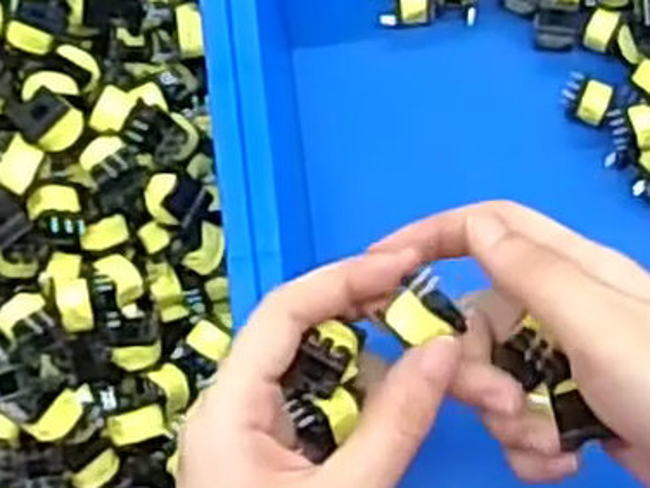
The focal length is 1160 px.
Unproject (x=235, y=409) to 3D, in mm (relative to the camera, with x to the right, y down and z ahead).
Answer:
(-24, 47, 340)

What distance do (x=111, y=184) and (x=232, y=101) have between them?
0.174ft

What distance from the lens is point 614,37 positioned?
491 mm

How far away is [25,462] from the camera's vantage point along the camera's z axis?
431 mm

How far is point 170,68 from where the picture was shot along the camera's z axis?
1.588 ft

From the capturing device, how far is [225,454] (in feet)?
1.103

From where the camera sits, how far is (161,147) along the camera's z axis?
0.458 metres

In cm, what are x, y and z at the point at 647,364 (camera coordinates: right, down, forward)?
(9.1, 3.4, 32.0)

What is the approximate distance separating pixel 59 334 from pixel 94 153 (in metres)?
0.067

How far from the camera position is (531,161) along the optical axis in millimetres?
512

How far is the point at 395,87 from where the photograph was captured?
52.4 cm

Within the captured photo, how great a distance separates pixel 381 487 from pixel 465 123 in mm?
232

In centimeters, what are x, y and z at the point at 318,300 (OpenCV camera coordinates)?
(-0.1, 1.7, 35.2)

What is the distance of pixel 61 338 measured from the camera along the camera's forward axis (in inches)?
17.25

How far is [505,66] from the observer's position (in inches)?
20.42
